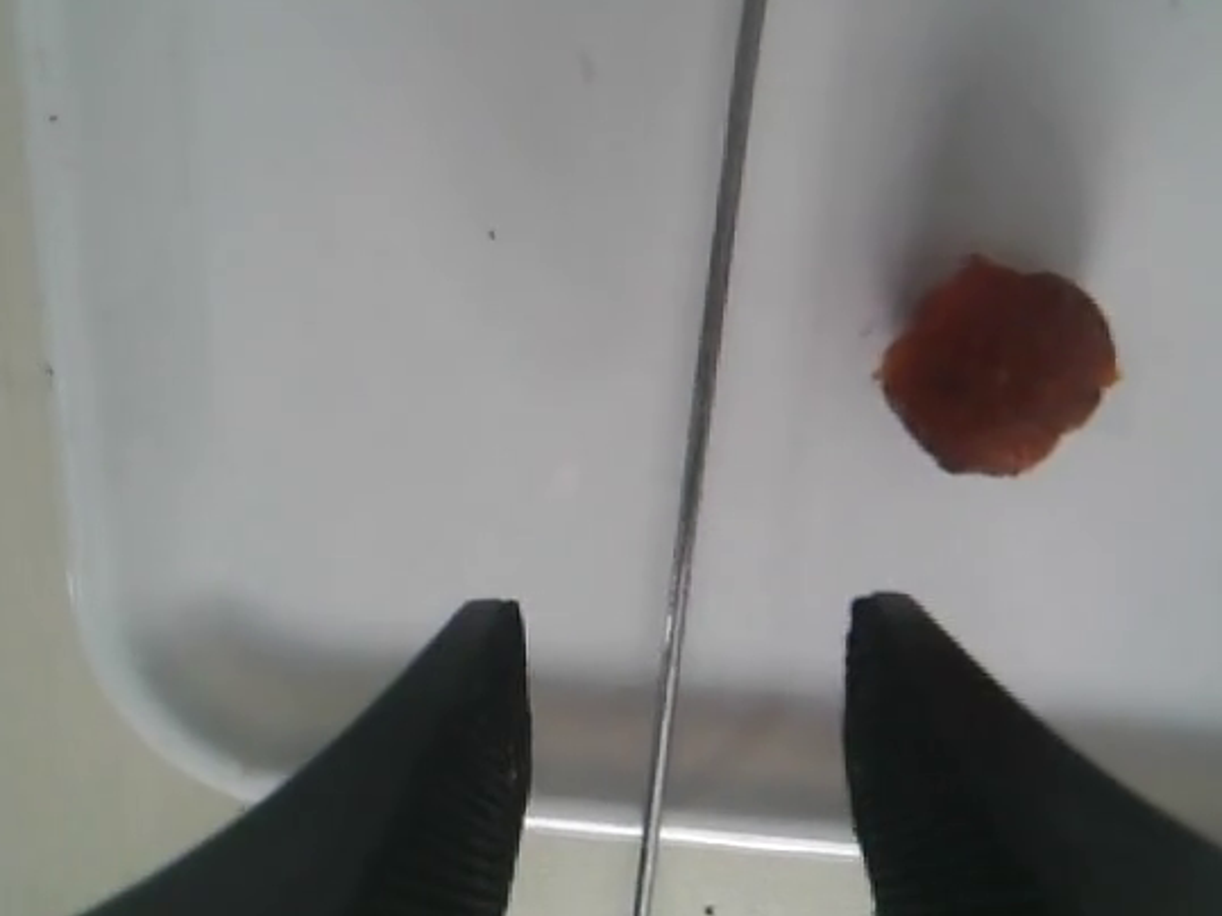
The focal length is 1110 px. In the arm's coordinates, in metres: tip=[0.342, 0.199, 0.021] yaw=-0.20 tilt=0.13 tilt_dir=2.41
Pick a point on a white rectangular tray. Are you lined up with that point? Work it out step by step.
White rectangular tray: pixel (375, 130)
Spot straight below the gripper: (712, 548)
Error right in the image ~ -0.044 m
Error up in the image ~ 0.053 m
Image right, in the arm's axes = (cos(yaw), sin(yaw)) = (cos(-0.20), sin(-0.20)) = (0.980, -0.199)
Image up, in the arm's axes = (-sin(yaw), cos(yaw)) = (0.199, 0.980)
Move = error right * image right + error up * image up = -0.044 * (0.980, -0.199) + 0.053 * (0.199, 0.980) = (-0.033, 0.061) m
Target = tip + move = (0.342, 0.199) + (-0.033, 0.061) = (0.309, 0.260) m
Length of the move = sqrt((-0.033)**2 + 0.061**2) = 0.069 m
Lined up (within 0.02 m)? 0.069 >= 0.02, so no
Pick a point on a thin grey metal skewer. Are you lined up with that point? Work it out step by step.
Thin grey metal skewer: pixel (672, 679)
Spot straight below the gripper: (712, 548)
Error right in the image ~ -0.005 m
Error up in the image ~ -0.019 m
Image right, in the arm's axes = (cos(yaw), sin(yaw)) = (cos(-0.20), sin(-0.20)) = (0.980, -0.199)
Image up, in the arm's axes = (-sin(yaw), cos(yaw)) = (0.199, 0.980)
Move = error right * image right + error up * image up = -0.005 * (0.980, -0.199) + (-0.019) * (0.199, 0.980) = (-0.009, -0.018) m
Target = tip + move = (0.342, 0.199) + (-0.009, -0.018) = (0.333, 0.181) m
Length of the move = sqrt((-0.009)**2 + (-0.018)**2) = 0.02012 m
Lined up (within 0.02 m)? 0.02012 >= 0.02, so no
